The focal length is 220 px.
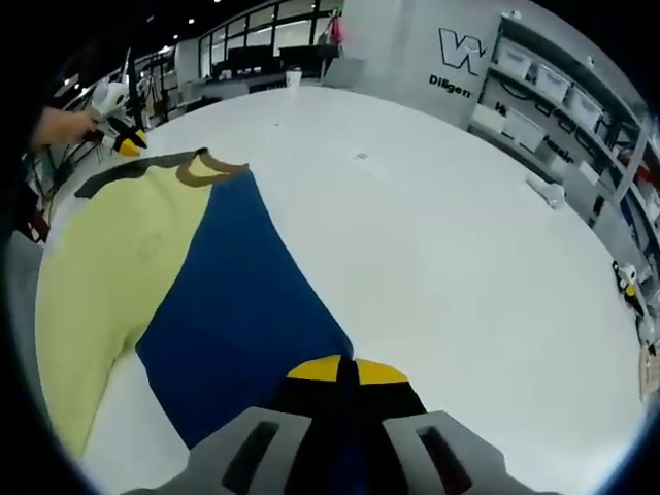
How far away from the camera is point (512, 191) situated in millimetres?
331

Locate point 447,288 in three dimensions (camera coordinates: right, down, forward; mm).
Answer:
(86, 24, 164)

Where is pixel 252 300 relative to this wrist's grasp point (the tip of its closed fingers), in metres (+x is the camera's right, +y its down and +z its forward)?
(-0.070, -0.028, 0.006)

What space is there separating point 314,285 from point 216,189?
0.518ft

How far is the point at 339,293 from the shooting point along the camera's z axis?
0.152 metres

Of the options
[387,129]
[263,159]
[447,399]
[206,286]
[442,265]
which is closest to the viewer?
[447,399]

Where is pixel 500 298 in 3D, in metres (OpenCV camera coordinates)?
(0.148, 0.038, 0.163)

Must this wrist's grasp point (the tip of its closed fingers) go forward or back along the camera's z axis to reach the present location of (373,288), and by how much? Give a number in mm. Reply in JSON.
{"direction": "forward", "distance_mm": 30}

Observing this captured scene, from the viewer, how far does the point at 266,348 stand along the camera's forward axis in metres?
0.117

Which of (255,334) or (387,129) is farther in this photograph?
(387,129)

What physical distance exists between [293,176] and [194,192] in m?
0.120

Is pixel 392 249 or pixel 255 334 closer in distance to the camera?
pixel 255 334

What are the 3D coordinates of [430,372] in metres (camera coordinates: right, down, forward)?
(0.058, 0.075, 0.121)

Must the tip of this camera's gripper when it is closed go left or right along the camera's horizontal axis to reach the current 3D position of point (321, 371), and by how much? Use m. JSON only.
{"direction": "left", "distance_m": 0.021}

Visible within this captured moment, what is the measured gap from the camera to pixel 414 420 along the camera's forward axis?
0.182 ft

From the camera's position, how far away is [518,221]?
259 millimetres

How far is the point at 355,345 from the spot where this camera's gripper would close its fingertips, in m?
0.003

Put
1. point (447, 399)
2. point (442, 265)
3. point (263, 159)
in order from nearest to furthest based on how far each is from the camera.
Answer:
point (447, 399)
point (442, 265)
point (263, 159)

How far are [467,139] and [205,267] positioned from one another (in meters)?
0.713

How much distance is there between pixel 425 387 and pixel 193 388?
141 mm

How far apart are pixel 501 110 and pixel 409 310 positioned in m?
2.426

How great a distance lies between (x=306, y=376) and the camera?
0.085 m

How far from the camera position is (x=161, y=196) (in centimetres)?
19.4

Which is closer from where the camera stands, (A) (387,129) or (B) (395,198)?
(B) (395,198)

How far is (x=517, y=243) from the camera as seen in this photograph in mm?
220

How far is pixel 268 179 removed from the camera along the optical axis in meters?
0.229

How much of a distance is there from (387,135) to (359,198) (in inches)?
9.46
